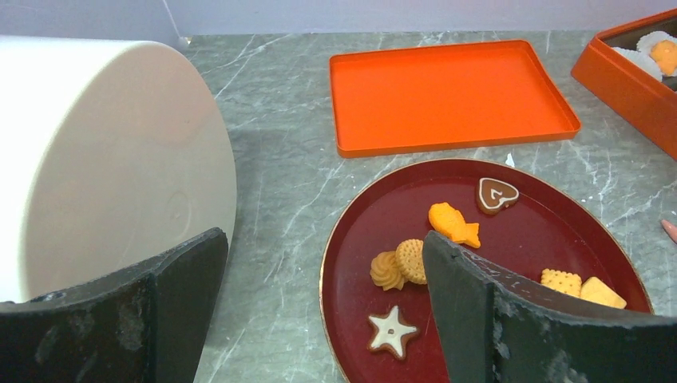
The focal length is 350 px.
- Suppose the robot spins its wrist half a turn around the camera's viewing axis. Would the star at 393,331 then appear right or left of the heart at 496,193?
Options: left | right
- right
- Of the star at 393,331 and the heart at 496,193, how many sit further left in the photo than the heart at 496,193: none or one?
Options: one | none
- one
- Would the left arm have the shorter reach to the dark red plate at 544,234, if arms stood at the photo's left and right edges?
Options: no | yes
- no
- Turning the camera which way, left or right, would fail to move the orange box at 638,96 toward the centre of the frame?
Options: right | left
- left
